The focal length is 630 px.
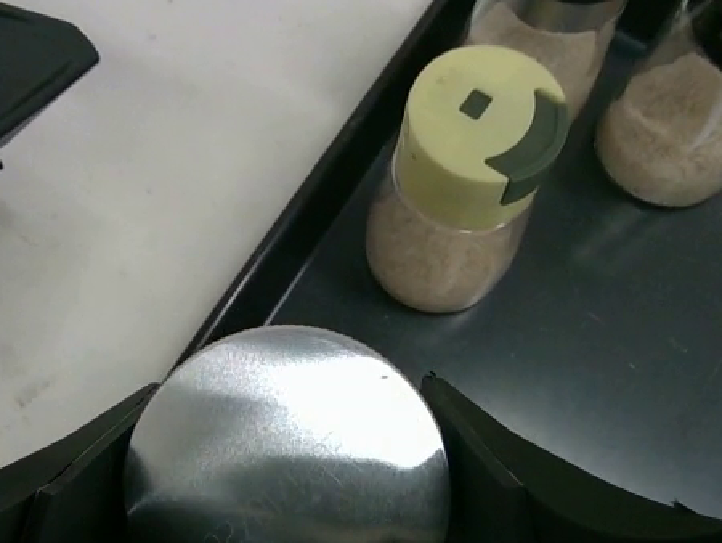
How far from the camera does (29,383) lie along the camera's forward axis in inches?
10.27

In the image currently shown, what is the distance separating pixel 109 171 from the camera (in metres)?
0.297

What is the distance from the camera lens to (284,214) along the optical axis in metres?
0.268

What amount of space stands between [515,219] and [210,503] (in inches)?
5.76

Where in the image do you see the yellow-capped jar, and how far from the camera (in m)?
(462, 180), 0.182 m

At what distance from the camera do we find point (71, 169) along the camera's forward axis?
0.296m

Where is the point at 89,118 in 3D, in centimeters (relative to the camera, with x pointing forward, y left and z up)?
(30.6, 13.4, 7.5)

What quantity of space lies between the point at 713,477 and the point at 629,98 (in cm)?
15.9

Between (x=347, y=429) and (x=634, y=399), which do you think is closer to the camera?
(x=347, y=429)

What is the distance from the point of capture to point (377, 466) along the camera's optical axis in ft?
0.334

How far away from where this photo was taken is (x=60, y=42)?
0.172 meters

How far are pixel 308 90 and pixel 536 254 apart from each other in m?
0.134

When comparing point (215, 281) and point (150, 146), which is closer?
point (215, 281)

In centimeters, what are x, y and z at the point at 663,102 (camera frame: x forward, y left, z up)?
(25.6, -11.6, 6.5)

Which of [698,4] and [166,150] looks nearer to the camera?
[698,4]

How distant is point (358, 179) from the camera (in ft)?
0.968

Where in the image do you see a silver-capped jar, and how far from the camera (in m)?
[286,500], 0.098 m

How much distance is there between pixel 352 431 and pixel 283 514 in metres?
0.017

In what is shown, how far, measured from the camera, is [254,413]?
0.336 ft
